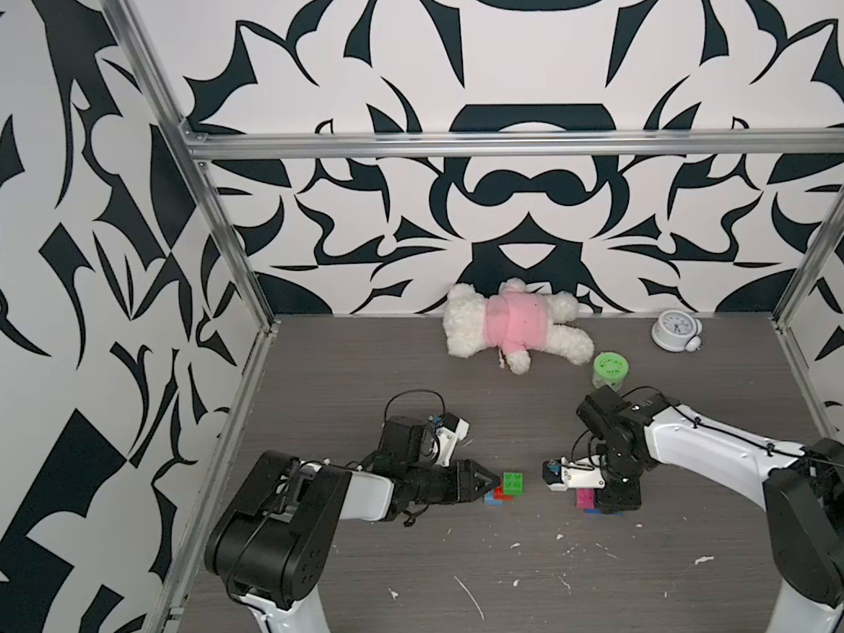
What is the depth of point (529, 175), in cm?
102.1
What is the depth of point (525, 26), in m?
0.824
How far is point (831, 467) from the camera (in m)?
0.506
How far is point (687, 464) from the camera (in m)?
0.629
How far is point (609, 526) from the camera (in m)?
0.926
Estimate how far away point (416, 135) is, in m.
0.952
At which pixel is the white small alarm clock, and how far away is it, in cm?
(677, 330), 116.0 cm
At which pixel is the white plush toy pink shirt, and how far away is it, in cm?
(514, 323), 109.8 cm
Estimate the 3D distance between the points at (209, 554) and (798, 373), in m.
1.157
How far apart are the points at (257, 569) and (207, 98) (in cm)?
79.9
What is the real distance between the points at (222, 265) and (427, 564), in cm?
72.9
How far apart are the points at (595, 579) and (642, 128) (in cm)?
76.3
